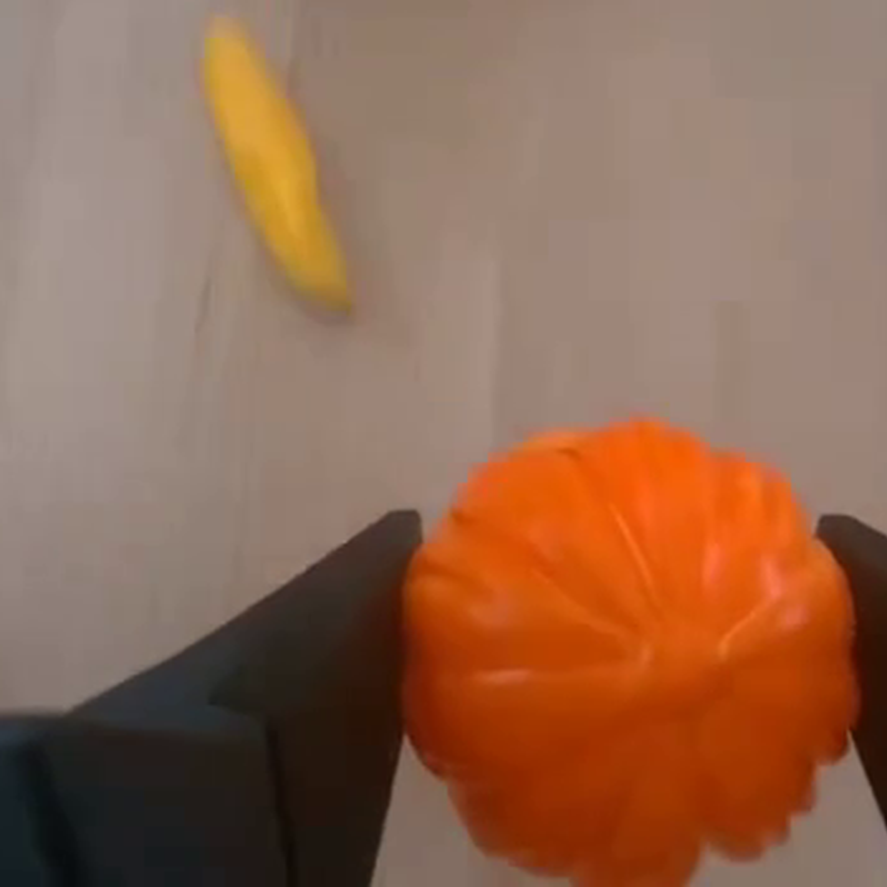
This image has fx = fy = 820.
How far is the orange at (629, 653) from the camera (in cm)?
8.8
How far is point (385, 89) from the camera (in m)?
0.18
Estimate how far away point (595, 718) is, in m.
0.08
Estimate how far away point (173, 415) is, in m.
0.16
